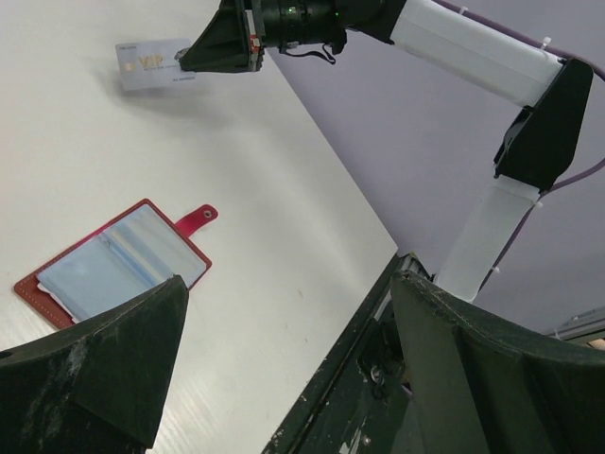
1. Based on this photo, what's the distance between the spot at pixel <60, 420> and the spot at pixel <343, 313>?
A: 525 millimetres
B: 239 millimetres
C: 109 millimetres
A
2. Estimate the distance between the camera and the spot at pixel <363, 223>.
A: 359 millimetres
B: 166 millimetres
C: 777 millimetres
C
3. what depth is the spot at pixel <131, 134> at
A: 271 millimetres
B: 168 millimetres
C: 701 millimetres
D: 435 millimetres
D
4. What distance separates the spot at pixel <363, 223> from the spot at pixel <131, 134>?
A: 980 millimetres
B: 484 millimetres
B
